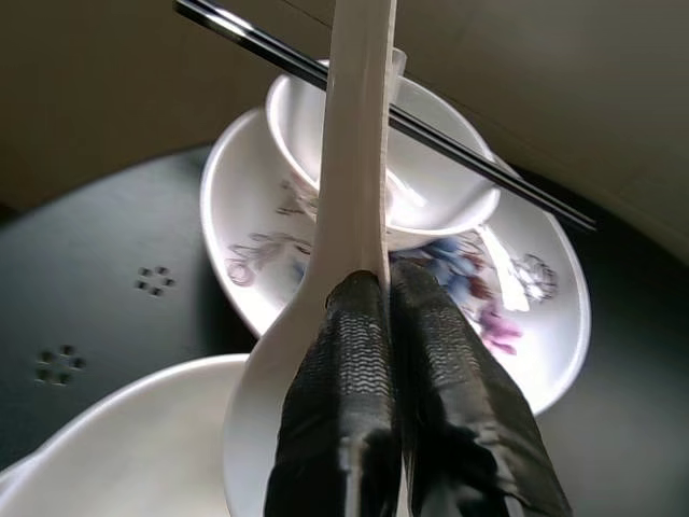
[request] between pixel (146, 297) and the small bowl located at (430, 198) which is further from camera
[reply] The small bowl located at (430, 198).
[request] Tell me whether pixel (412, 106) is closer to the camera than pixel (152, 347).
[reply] No.
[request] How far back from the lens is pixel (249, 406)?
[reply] 12.5 centimeters.
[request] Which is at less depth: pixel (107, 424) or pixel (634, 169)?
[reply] Pixel (107, 424).
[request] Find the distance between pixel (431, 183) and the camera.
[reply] 25.7 centimeters.
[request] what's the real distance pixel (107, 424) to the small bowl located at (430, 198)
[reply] 19.6 centimeters.
